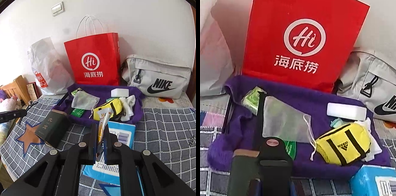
Question: How far is the red paper bag at (302,31) from the white block at (345,111)? (in centimeters) No need to be exact. Answer in JSON.
Answer: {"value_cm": 19}

Question: How far is the dark green box at (239,181) from the spot at pixel (319,0)? (in centimeters) No need to be exact. Answer in JSON.
Answer: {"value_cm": 34}

Question: How far is the spot at pixel (276,143) from the spot at pixel (361,180)? (in centimeters) No need to be exact. Answer in JSON.
Answer: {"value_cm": 22}

